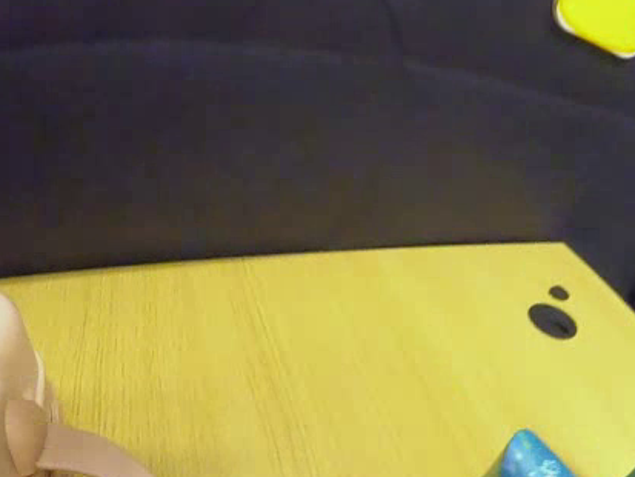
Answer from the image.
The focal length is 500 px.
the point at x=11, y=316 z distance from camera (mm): 205
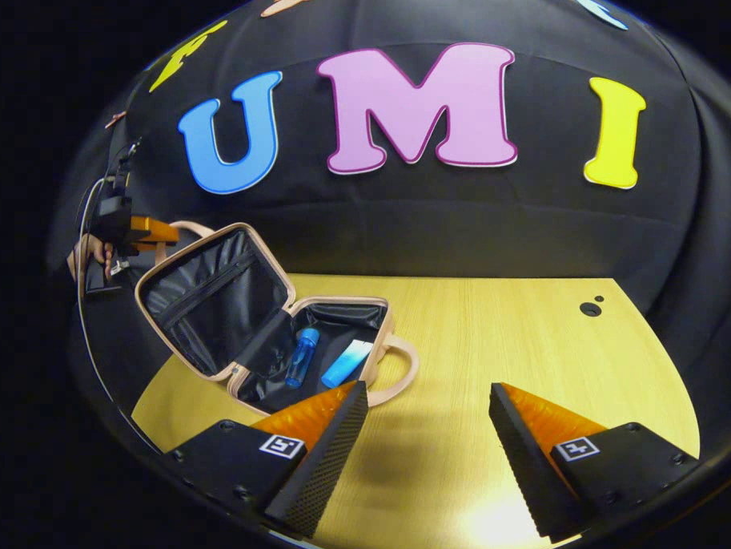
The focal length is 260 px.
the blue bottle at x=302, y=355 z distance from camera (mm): 469
